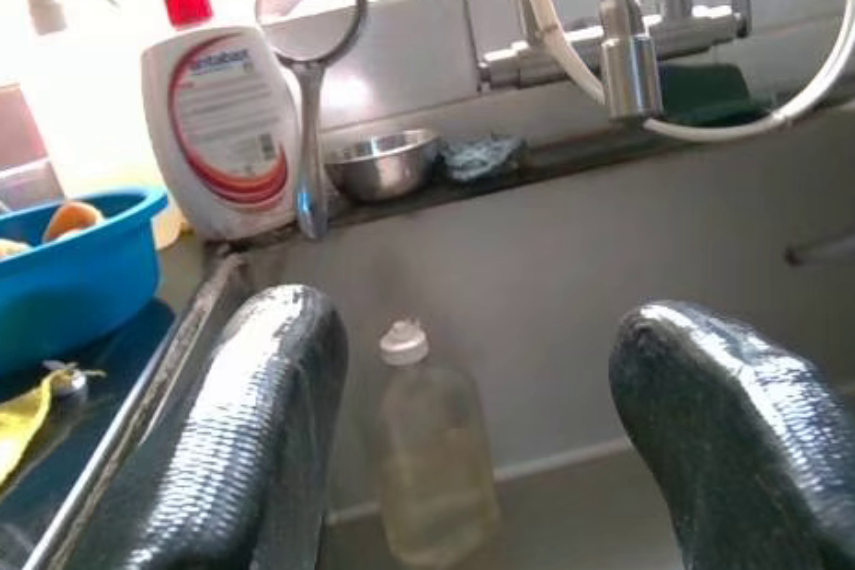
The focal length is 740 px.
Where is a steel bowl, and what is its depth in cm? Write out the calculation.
Location: (388, 166)
Edge pixels: (331, 181), (436, 155)
Span in the image = √((436 - 331)² + (181 - 155)²) = 108 px
True span ≈ 7.5 cm
Distance from the camera = focal length · true span / span in the image = 740 · 7.5 / 108 = 51.4 cm
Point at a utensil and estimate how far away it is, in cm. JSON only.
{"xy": [311, 0], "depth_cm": 51.4}
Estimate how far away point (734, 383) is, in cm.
7.4
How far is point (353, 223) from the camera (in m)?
0.509
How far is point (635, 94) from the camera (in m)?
0.313
